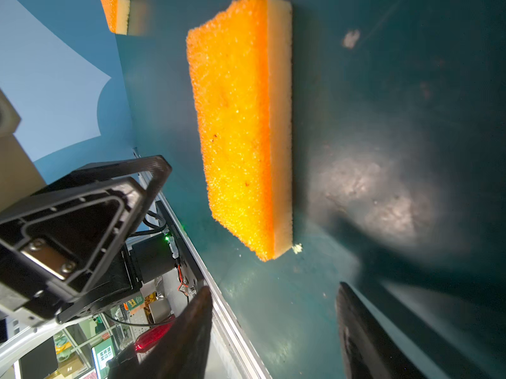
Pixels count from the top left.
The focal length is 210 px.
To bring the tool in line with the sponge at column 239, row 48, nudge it left.
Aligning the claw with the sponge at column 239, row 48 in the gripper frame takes 0.011 metres left and 0.091 metres up.
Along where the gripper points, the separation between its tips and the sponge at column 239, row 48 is 0.039 metres.
